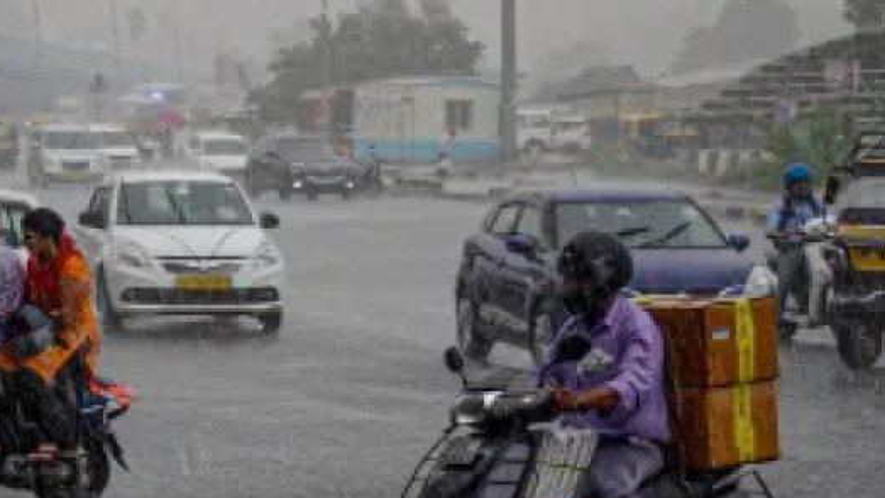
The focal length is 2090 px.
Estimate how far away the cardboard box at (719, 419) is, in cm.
707.0
